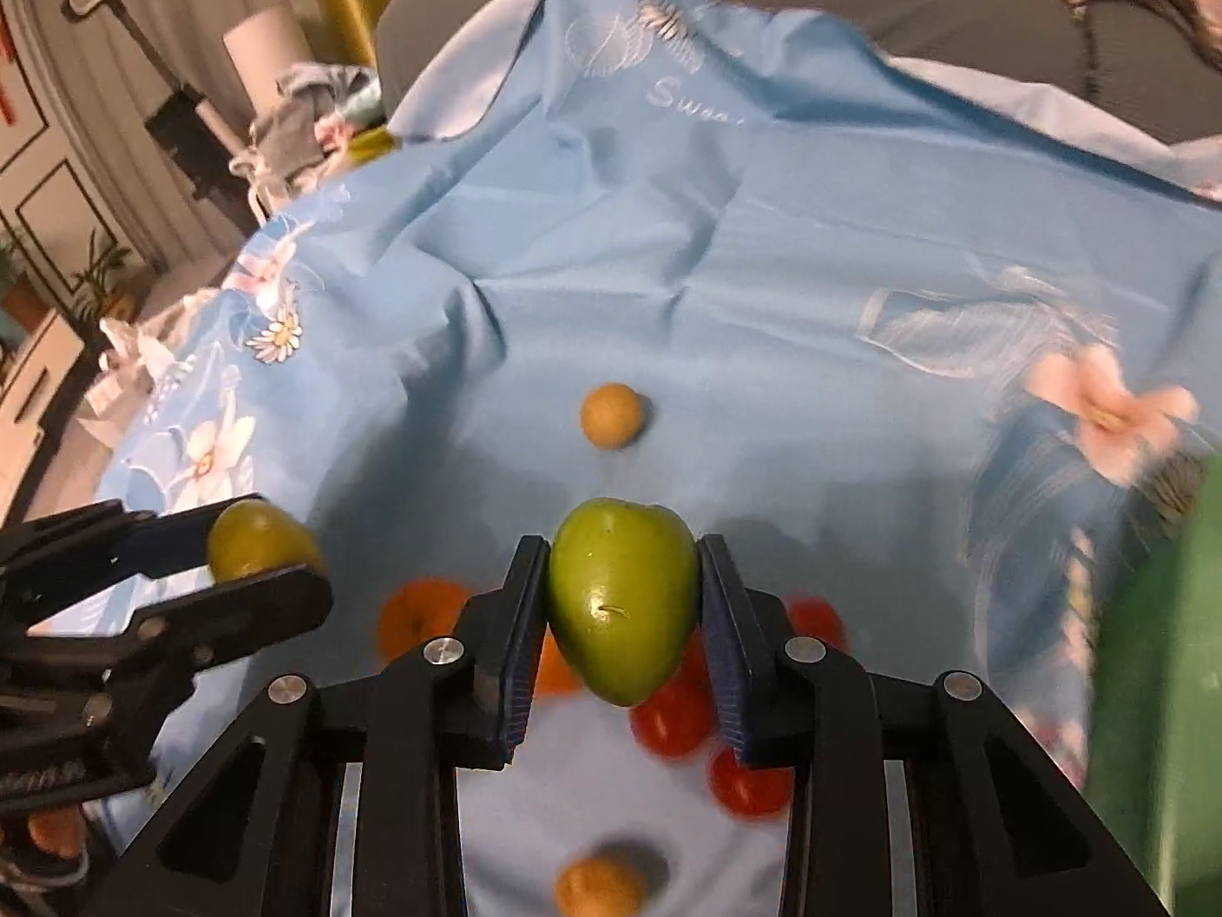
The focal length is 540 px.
> Assuming they are the same real size, which would fill more of this camera's frame, the small orange fruit at (614, 410) or the green fruit at (623, 563)?
the green fruit
> If the green fruit at (623, 563) gets picked up only if it is not closer to the camera than the small orange fruit at (614, 410), does the green fruit at (623, 563) get picked up?
no
